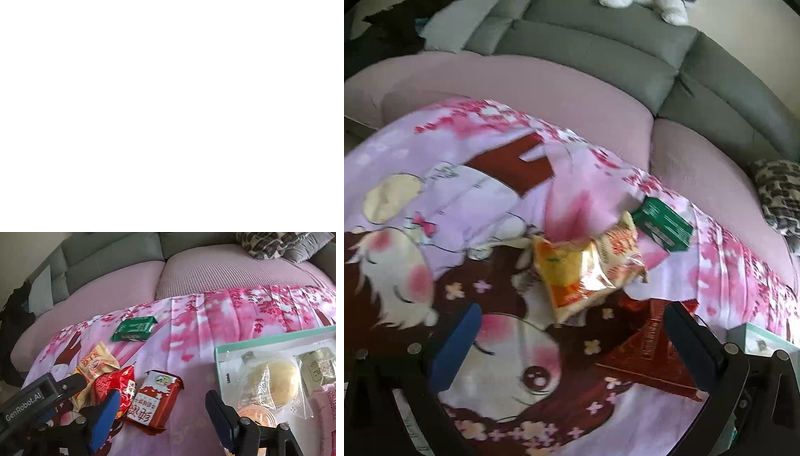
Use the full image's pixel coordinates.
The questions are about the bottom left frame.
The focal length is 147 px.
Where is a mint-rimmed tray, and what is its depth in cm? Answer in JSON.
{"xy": [278, 338], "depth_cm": 14.0}
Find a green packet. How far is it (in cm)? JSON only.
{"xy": [133, 328], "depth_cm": 24.0}
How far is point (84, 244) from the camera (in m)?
0.73
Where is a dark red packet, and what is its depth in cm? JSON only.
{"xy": [152, 404], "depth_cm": 14.6}
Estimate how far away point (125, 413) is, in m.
0.15
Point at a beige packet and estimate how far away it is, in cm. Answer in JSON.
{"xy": [96, 364], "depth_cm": 19.9}
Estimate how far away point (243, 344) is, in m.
0.15
